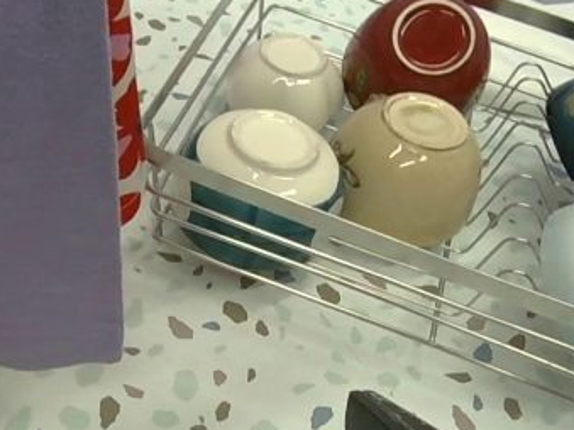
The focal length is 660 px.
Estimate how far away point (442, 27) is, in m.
0.480
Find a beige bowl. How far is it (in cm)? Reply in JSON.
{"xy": [407, 149], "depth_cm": 43.3}
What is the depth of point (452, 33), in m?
0.478
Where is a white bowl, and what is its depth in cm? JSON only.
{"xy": [283, 73], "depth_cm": 50.3}
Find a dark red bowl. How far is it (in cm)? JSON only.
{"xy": [425, 43], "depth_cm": 48.2}
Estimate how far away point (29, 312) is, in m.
0.248
